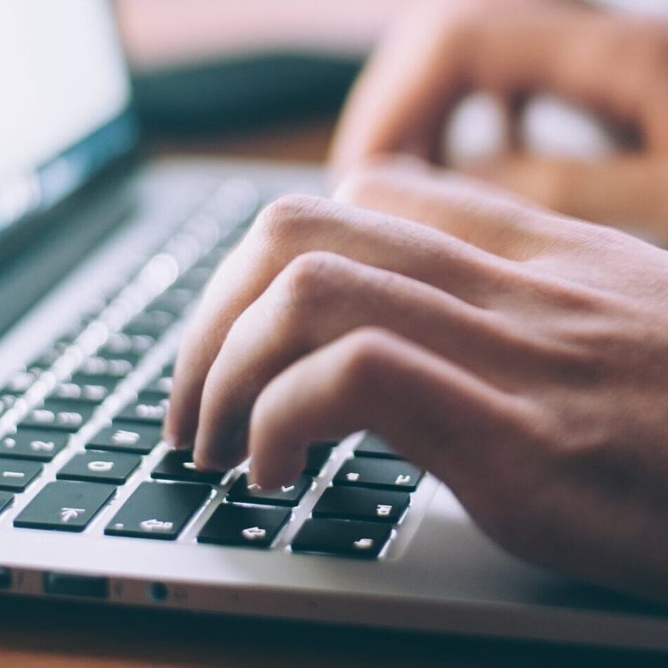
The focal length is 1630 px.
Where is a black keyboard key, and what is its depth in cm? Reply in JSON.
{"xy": [159, 510], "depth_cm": 33.5}
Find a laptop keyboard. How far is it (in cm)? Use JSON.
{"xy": [127, 442], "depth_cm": 36.5}
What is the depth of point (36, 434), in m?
0.370
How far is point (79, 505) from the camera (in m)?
0.338
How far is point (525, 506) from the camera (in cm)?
30.4
